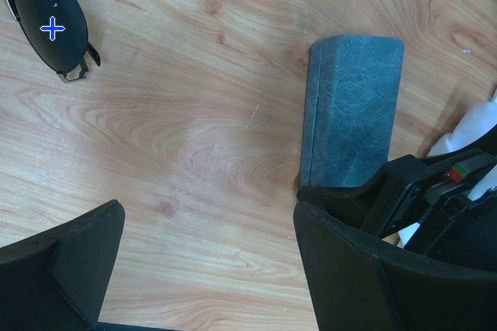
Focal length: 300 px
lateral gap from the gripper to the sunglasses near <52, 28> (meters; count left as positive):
0.09
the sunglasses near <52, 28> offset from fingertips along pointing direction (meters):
0.08
